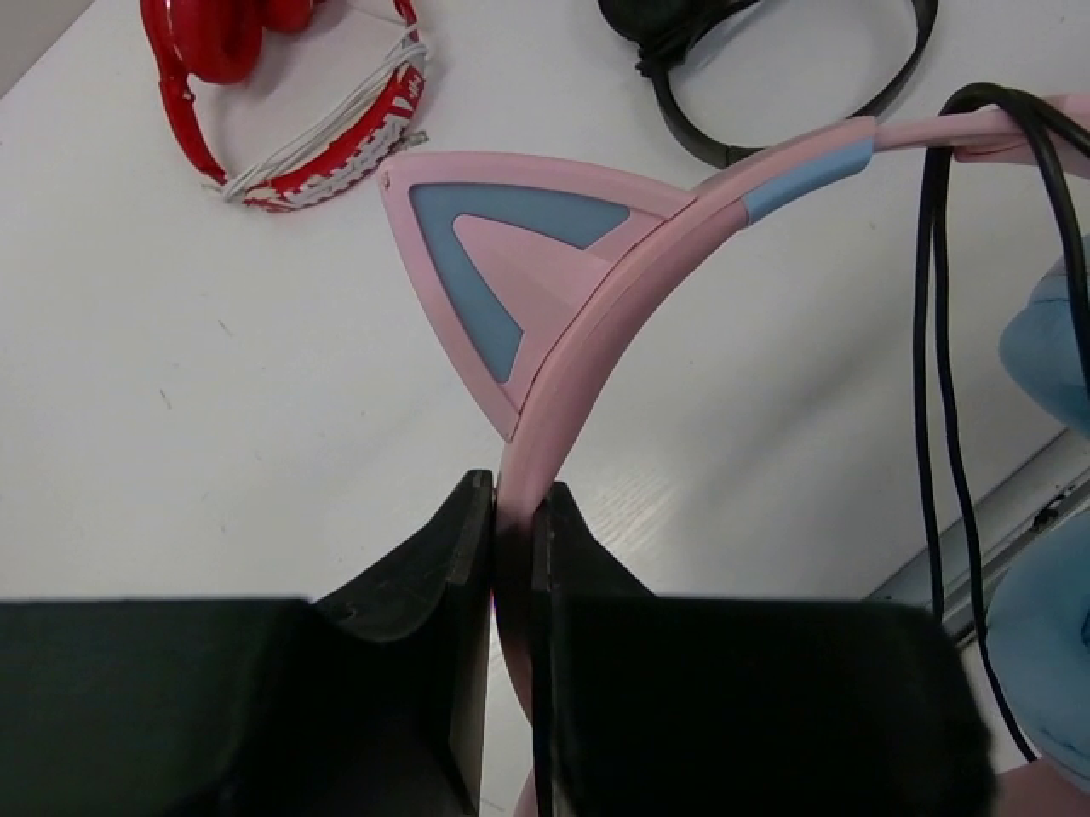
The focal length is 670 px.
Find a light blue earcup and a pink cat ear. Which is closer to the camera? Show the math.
Light blue earcup: pixel (1039, 617), depth ≈ 16.3 cm
Pink cat ear: pixel (508, 239), depth ≈ 11.1 cm
Comparison: 11.1 < 16.3
Answer: pink cat ear
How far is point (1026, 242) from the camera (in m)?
0.34
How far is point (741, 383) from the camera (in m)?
0.36
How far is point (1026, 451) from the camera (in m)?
0.32
